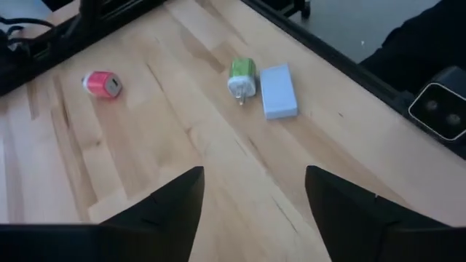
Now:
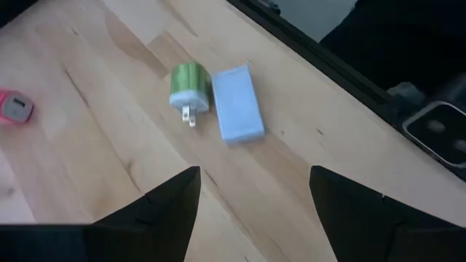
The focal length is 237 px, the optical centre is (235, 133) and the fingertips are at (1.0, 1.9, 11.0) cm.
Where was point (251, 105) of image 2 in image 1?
[289, 90]
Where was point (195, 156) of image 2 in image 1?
[241, 127]
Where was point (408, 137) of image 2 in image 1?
[412, 120]
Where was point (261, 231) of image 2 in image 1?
[289, 183]
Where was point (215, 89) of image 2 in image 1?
[261, 79]
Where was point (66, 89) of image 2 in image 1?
[147, 77]
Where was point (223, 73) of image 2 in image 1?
[268, 69]
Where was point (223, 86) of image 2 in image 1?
[268, 78]
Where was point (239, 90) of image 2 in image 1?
[280, 80]
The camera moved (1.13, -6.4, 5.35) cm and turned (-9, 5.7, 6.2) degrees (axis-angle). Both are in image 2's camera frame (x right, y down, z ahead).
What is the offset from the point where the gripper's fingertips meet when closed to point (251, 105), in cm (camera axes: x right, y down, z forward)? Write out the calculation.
In image 1: (289, 90)
Lens distortion: small
Corrected for the turn = (289, 90) rotated by (9, -5.7, -6.2) degrees = (259, 47)
Shift in y = 47 - 105 = -58 px
Pixels from centre = 47 - 133 = -86 px
Depth = (focal length × move down - pixels from centre × move ahead) / shift = (237 × (-6.4) - (-86) × 5.35) / (-58) = (-1516.8 - (-460.1)) / (-58) = -1056.7 / (-58) = 18.2 cm
Right of the camera = (x - centre x) × depth / focal length = (251 - 235) × 18.2 / 237 = 1.2 cm
Down from the camera = (y - centre y) × depth / focal length = (105 - 133) × 18.2 / 237 = -2.2 cm
Offset = (right, down, depth) - fingertips = (1.2, -2.2, 18.2) - (1.0, 1.9, 11.0) = (0.2, -4.1, 7.2) cm
Is that point where the fingertips would close? no
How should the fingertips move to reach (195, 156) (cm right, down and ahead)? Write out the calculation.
In image 1: (241, 127)
Lens distortion: small
Corrected for the turn = (241, 127) rotated by (9, -5.7, -6.2) degrees = (215, 90)
Shift in y = 90 - 156 = -66 px
Pixels from centre = 90 - 133 = -43 px
Depth = (focal length × move down - pixels from centre × move ahead) / shift = (237 × (-6.4) - (-43) × 5.35) / (-66) = (-1516.8 - (-230.05)) / (-66) = -1286.75 / (-66) = 19.5 cm
Right of the camera = (x - centre x) × depth / focal length = (195 - 235) × 19.5 / 237 = -3.3 cm
Down from the camera = (y - centre y) × depth / focal length = (156 - 133) × 19.5 / 237 = 1.9 cm
Offset = (right, down, depth) - fingertips = (-3.3, 1.9, 19.5) - (1.0, 1.9, 11.0) = (-4.3, 0.0, 8.5) cm
Is that point where the fingertips would close? no
